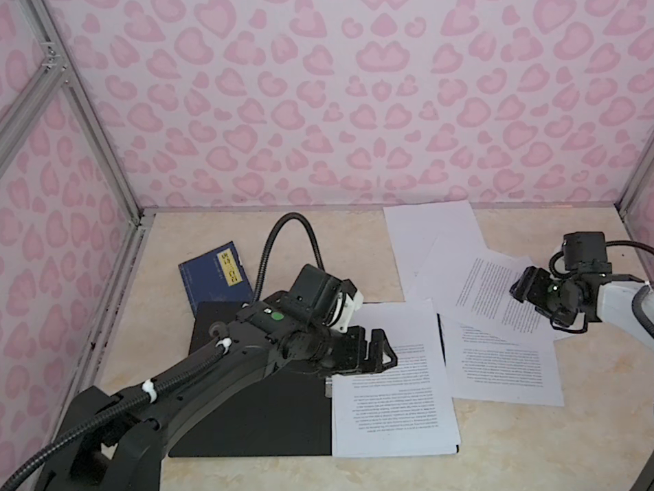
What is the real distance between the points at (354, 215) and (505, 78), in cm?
44.5
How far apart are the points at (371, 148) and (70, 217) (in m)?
0.637
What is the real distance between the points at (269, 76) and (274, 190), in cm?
30.0
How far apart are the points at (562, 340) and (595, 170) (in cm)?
43.8
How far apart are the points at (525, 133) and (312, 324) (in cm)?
69.2
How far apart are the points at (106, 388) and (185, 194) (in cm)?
48.7
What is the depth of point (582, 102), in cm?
106.1
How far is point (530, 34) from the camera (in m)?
0.954
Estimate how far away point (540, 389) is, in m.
0.941
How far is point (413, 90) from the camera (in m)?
1.040
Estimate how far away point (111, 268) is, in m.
1.189
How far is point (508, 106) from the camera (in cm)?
106.2
